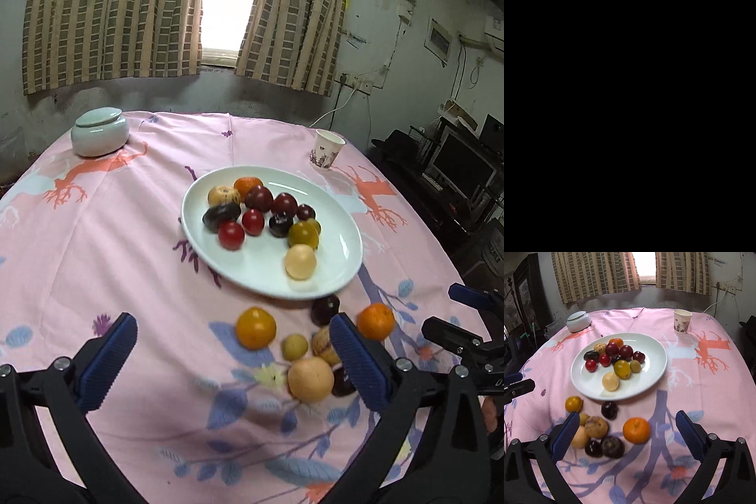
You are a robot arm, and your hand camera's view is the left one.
What's nearer the camera in this picture, the pink tablecloth located at (123, 248) or the pale green lidded jar located at (99, 131)? The pink tablecloth
What's nearer the camera in this picture, the spot at pixel (236, 337) or the patterned paper cup located at (326, 149)? The spot at pixel (236, 337)
What's nearer the camera in this picture, the spot at pixel (194, 276) or the spot at pixel (340, 118)? The spot at pixel (194, 276)
What's nearer the camera in this picture, the spot at pixel (413, 168) or the spot at pixel (215, 356)? The spot at pixel (215, 356)
What's nearer the camera in this picture, the spot at pixel (135, 430) or the spot at pixel (331, 93)? The spot at pixel (135, 430)
